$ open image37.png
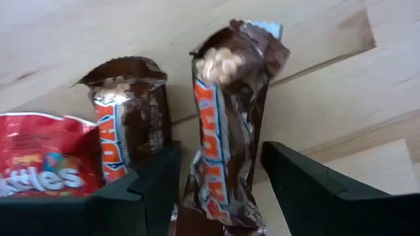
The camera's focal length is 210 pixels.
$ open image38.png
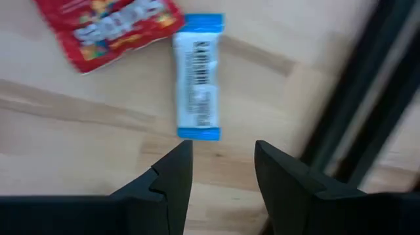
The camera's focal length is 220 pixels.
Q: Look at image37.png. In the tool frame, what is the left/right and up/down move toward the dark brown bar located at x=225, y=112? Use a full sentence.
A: Before approaching the dark brown bar located at x=225, y=112, the arm must first move 0.4 cm to the left and 3.0 cm up.
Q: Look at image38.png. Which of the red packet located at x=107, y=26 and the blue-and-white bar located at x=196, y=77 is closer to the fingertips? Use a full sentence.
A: Of the red packet located at x=107, y=26 and the blue-and-white bar located at x=196, y=77, the fingertips are closer to the blue-and-white bar.
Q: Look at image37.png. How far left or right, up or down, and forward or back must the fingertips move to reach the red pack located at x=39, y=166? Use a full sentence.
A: Getting the fingertips onto the red pack located at x=39, y=166 requires moving 9.3 cm to the left, 0.3 cm down and 0.8 cm back.
